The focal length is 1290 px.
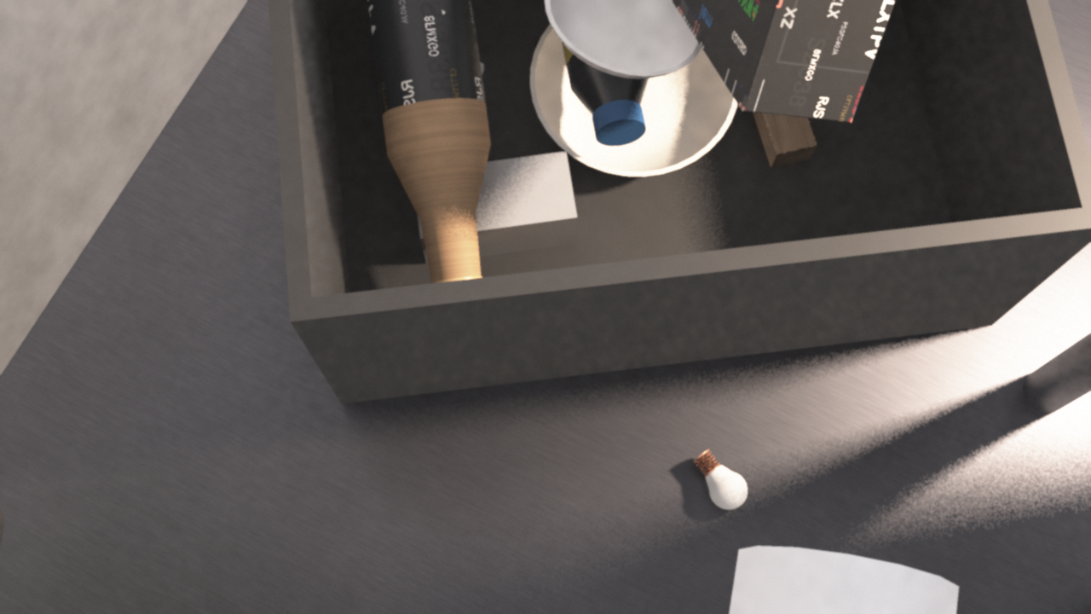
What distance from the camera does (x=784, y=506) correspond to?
758mm

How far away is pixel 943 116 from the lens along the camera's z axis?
0.803m

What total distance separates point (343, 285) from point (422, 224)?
0.063 metres

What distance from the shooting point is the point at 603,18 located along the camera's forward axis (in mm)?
745

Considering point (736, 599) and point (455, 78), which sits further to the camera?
point (455, 78)

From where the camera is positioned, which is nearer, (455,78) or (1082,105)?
(455,78)

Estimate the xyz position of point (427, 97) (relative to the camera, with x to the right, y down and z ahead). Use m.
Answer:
(-0.066, -0.116, 0.716)

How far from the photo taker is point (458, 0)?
2.392 feet

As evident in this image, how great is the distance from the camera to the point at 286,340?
2.578ft

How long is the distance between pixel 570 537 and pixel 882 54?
0.375 metres

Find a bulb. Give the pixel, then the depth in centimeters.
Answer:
(722, 483), 74.1 centimeters

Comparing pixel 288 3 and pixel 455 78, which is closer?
pixel 288 3

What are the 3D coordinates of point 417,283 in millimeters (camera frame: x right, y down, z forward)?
(-79, -14, 794)

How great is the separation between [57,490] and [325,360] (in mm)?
202

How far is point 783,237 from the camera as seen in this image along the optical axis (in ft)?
2.643

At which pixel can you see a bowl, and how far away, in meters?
(625,35), 0.741 meters

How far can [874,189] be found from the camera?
2.677ft

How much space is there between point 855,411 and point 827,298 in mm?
114

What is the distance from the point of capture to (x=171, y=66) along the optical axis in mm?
1345
